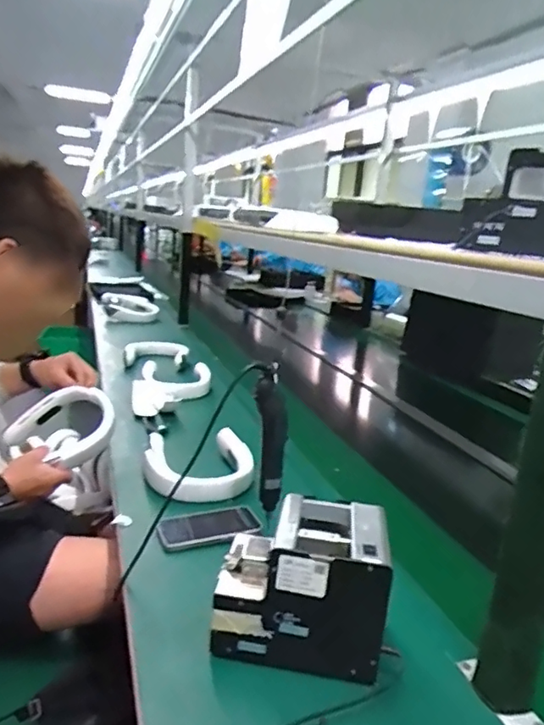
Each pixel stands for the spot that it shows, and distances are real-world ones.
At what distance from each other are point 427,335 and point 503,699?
187.8cm

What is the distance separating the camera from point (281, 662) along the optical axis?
593 millimetres

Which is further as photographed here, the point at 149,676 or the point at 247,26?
the point at 247,26

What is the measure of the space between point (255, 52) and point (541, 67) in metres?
1.606

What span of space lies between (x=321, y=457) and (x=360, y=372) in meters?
1.544

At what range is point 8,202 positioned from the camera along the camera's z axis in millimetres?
856

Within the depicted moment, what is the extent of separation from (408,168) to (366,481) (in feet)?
6.406

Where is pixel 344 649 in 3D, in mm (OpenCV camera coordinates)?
(76, 301, 578)

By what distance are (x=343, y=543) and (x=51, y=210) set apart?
27.15 inches

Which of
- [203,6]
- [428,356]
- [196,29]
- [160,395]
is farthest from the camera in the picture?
[428,356]

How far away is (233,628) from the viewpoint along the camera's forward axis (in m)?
0.593

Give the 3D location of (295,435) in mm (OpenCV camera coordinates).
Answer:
(47, 147, 1104)

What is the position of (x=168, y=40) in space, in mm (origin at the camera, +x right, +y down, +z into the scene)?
(-391, -1215, 2074)

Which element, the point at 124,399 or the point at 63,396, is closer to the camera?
the point at 63,396

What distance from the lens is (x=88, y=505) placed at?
171.1cm

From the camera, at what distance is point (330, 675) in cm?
58.5

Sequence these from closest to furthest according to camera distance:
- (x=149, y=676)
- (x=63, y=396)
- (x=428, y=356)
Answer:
(x=149, y=676) < (x=63, y=396) < (x=428, y=356)

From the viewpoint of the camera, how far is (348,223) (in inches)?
81.36

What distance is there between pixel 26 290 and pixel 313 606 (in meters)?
0.785

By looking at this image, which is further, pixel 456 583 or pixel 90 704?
pixel 456 583

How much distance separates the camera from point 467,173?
2.384 meters

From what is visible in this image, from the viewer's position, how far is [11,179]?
0.875 m

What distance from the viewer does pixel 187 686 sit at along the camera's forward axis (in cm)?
66.9
